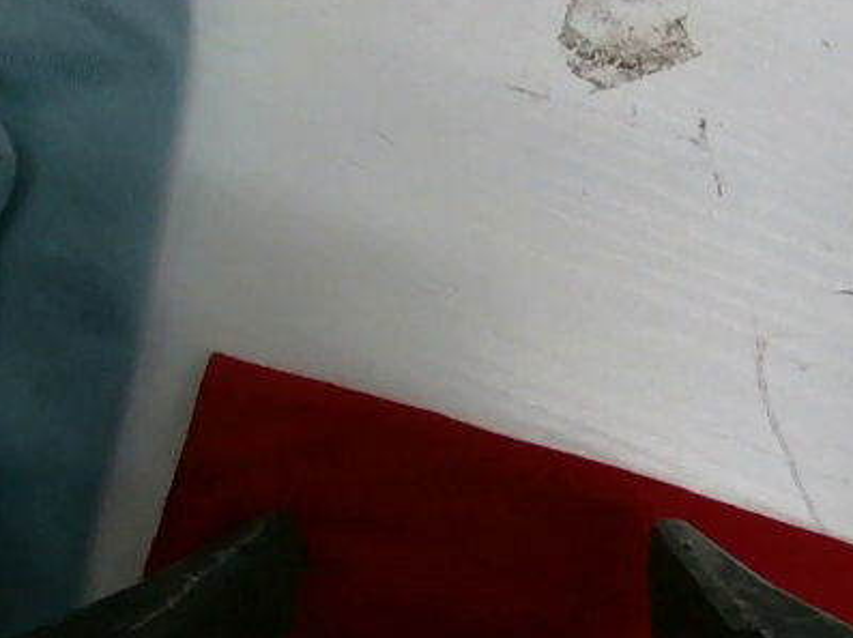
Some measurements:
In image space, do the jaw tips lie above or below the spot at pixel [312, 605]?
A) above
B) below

A)

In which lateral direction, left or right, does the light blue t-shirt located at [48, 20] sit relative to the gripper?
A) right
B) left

B)

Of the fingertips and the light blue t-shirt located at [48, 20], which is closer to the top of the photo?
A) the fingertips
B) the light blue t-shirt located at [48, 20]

B)

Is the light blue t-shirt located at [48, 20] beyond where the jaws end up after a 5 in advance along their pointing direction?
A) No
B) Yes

A)

